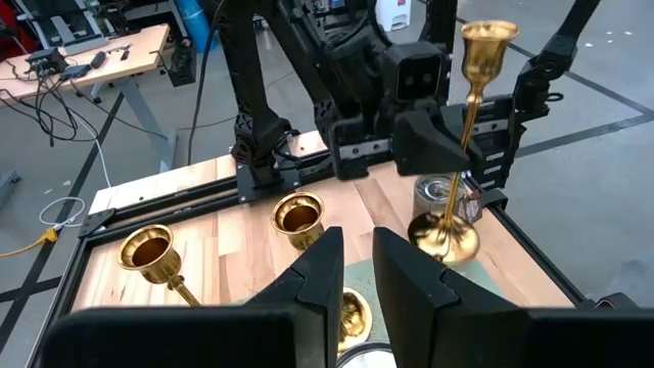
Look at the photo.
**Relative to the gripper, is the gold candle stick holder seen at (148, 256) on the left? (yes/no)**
Yes

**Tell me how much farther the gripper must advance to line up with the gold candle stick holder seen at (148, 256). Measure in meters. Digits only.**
0.080

